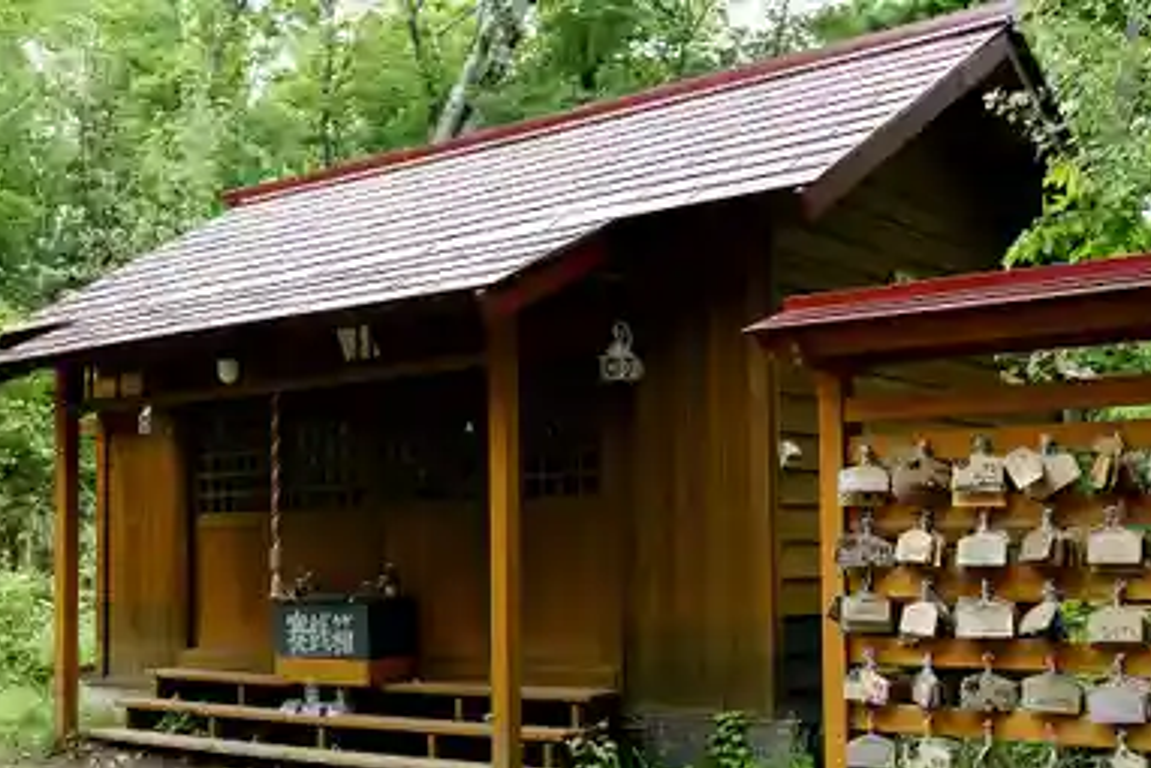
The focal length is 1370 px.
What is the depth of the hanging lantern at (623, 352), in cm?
772.3
